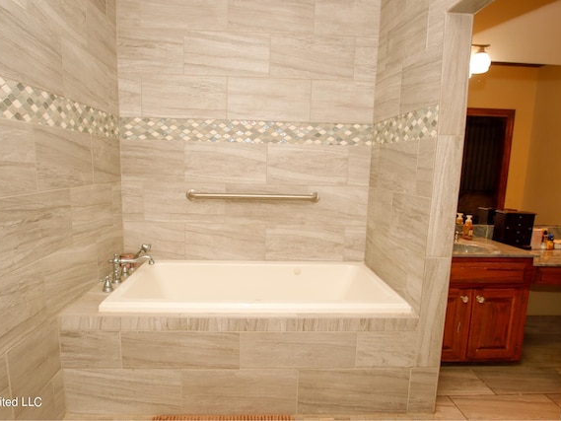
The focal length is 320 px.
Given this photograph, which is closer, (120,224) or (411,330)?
(411,330)

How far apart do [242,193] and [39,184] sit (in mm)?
1226

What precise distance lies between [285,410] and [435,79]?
1856 mm

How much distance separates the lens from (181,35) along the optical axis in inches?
85.0

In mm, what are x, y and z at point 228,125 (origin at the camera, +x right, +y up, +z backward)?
(-372, 600, -2269)

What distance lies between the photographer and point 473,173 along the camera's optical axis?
8.65ft

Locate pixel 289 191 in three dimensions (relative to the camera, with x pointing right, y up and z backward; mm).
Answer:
(62, 138, -2370)

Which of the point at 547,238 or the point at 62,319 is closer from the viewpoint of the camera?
the point at 62,319

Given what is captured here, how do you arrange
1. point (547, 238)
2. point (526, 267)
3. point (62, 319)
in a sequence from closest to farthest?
point (62, 319)
point (526, 267)
point (547, 238)

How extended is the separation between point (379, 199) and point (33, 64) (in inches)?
80.0

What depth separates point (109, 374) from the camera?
1.62m

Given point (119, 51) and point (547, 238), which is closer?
point (119, 51)

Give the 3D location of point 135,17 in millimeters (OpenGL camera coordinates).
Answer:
(-971, 1292, -2124)

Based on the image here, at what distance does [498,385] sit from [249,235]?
6.13ft

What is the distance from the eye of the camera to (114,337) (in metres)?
1.59

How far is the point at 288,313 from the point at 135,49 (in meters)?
1.97

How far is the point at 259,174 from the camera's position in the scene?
234 centimetres

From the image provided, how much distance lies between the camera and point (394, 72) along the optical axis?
2.02 m

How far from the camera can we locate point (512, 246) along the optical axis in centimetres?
234

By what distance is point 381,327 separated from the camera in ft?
5.55

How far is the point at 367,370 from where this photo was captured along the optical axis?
1.71 m

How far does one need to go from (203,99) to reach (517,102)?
2.43 m

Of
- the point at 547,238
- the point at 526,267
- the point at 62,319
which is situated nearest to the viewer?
the point at 62,319
